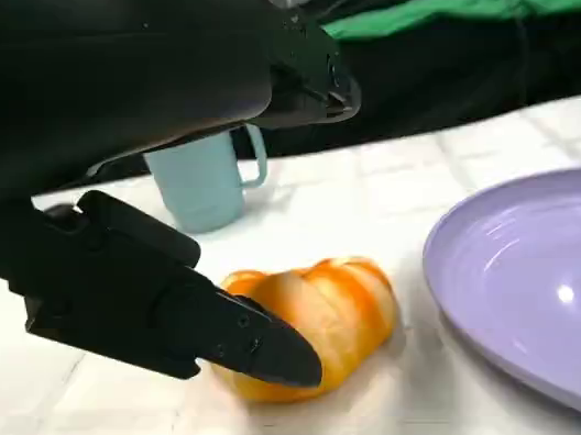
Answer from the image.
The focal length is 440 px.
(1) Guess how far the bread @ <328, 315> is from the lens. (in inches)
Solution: The depth is 7.4 in.
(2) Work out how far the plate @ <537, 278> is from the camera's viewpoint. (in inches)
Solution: It's roughly 9.4 in from the lens.
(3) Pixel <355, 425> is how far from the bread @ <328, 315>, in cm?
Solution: Best guess: 4.9 cm.
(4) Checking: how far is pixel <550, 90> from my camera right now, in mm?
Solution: It's roughly 658 mm from the lens.
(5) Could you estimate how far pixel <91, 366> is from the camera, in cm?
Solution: Depth: 26.0 cm.
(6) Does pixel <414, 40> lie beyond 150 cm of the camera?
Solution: no
